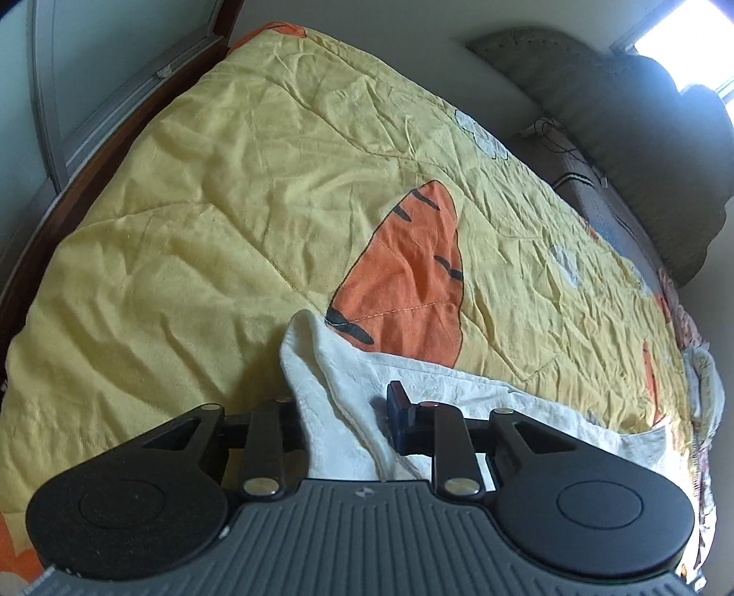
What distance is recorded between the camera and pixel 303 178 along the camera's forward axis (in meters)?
0.202

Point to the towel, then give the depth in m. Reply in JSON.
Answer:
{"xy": [330, 366], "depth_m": 0.138}

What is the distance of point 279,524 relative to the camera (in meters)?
0.050

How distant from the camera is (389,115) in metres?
0.289

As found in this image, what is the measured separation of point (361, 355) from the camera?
0.170m

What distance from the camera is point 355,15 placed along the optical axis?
2.648 ft

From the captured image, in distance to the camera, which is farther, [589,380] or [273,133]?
[589,380]

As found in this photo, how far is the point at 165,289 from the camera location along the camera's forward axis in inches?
5.32

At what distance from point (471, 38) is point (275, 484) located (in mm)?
1243

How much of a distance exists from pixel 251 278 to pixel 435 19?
1.136 meters

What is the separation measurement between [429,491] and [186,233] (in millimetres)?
152

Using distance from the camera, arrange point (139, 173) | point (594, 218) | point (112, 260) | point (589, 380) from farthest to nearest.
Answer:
point (594, 218)
point (589, 380)
point (139, 173)
point (112, 260)

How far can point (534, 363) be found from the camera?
0.867 feet

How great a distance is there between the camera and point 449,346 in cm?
21.5

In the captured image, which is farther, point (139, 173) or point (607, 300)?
point (607, 300)

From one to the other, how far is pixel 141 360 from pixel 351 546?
0.116 m

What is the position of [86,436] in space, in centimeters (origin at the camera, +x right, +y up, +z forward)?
(-10.7, -5.0, 9.3)

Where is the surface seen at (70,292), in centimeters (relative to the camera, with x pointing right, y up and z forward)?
(-12.9, 0.7, 11.0)
